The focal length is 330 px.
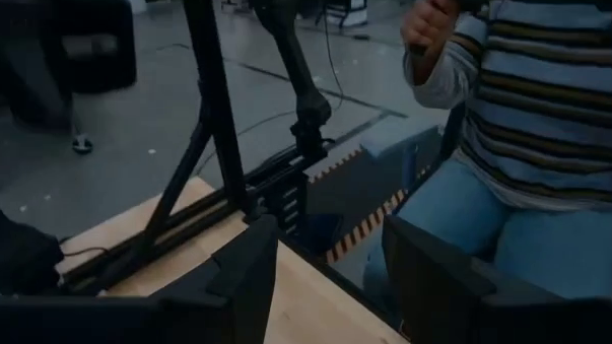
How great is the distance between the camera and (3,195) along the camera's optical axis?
2.154 metres

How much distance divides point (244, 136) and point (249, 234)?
253.6cm

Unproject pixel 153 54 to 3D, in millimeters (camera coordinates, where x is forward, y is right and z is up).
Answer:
(4413, -2061, 1593)

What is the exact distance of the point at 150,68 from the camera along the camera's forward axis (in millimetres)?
4001

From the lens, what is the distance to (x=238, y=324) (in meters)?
0.061

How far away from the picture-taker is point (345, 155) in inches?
81.38

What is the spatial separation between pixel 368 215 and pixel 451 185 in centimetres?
79.7

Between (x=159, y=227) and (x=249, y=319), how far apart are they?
613 millimetres

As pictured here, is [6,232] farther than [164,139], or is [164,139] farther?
[164,139]

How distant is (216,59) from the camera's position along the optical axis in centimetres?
54.8

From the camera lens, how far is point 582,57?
557mm

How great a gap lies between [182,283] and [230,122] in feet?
1.906

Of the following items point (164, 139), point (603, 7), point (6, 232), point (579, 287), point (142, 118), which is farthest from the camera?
point (142, 118)

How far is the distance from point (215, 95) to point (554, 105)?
2.040 ft

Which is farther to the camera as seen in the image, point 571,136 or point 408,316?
point 571,136

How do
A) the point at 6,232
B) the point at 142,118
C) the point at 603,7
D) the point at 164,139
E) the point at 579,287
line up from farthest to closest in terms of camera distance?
the point at 142,118 > the point at 164,139 > the point at 579,287 > the point at 603,7 > the point at 6,232

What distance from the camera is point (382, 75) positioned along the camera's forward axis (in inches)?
130.70

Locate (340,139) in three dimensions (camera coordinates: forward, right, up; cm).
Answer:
(232.1, 24.2, 22.8)

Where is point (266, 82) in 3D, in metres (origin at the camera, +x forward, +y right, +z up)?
(3.434, -0.414, 0.933)

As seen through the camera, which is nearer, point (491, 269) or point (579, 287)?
point (491, 269)

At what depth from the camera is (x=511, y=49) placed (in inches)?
24.69

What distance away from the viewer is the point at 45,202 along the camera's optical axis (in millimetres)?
2066

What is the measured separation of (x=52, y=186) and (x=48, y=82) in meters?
2.621
